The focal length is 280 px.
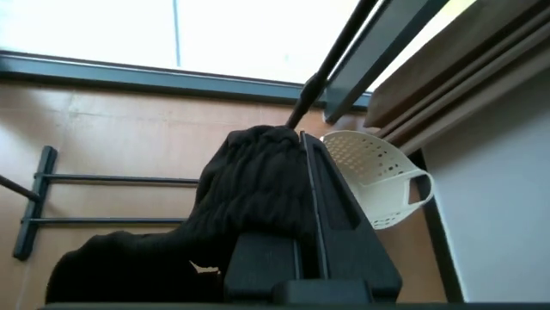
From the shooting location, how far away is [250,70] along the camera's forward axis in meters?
1.356

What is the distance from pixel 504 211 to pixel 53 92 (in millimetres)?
1876

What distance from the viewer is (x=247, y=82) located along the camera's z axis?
137.0 cm

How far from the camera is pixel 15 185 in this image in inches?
33.84

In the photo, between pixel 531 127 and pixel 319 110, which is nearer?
pixel 531 127

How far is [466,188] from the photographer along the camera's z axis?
1210 mm

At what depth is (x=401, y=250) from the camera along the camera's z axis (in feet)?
4.310

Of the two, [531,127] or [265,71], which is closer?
[531,127]

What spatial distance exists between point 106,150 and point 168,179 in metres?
0.280

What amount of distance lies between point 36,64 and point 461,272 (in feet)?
6.661

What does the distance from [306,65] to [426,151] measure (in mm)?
761

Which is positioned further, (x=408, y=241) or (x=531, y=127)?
(x=408, y=241)

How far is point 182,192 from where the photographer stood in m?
1.136

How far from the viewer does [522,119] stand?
3.240 ft

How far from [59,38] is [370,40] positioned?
123.4 centimetres

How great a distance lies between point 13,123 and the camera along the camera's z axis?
107.8 centimetres

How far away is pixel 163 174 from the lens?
1.146 meters

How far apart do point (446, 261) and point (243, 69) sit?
1.316 meters

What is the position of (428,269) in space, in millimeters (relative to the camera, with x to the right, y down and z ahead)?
(738, 538, 1314)

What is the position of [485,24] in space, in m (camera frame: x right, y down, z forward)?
(0.622, -0.388, 0.807)

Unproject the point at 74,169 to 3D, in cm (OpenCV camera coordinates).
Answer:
(-77.0, 4.8, 106.8)
